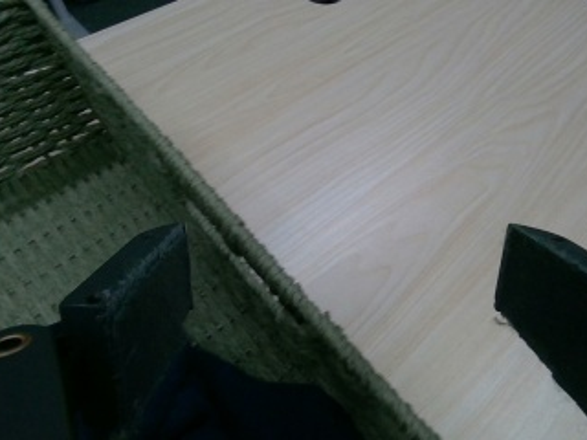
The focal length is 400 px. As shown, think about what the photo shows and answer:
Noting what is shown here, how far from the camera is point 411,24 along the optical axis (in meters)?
0.43

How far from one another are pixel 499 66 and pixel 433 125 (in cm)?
12.1

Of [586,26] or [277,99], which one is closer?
[277,99]

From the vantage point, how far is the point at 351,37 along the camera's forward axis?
16.14 inches

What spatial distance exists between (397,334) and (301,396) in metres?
0.08

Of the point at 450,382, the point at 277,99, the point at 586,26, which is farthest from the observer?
the point at 586,26

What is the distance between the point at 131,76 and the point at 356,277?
27.5cm

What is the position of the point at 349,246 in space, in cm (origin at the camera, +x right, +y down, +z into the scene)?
(4.0, 1.9, 28.3)

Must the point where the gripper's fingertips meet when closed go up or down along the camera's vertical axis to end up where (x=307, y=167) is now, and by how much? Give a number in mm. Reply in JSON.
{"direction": "up", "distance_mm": 49}

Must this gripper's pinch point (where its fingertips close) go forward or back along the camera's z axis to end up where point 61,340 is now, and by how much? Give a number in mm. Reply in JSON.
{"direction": "back", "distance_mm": 49}

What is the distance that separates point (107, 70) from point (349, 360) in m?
0.36

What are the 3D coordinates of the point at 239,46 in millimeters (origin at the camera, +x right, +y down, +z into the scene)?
(-53, -171, 395)

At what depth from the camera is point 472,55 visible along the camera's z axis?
0.40 m

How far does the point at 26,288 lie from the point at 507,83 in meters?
0.44

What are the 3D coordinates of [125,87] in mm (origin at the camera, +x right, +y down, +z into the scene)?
(-150, -119, 361)

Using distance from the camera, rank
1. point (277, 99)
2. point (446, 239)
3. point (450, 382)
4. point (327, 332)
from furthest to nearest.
point (277, 99) > point (446, 239) > point (450, 382) > point (327, 332)

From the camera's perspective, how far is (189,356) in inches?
8.81

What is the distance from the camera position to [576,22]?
0.44 meters

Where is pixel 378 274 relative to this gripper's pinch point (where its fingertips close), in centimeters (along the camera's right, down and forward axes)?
(4.5, 3.0, 16.0)

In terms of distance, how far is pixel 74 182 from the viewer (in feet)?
0.98

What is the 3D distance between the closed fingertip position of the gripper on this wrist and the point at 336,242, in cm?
17.2

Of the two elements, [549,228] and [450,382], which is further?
[549,228]

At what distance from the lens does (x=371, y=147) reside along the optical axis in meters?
0.33

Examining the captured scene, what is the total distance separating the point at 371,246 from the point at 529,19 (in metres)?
0.36

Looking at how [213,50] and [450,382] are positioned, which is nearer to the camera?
[450,382]

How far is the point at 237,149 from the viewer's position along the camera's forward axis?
32.7 centimetres

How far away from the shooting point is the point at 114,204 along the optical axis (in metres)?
0.29
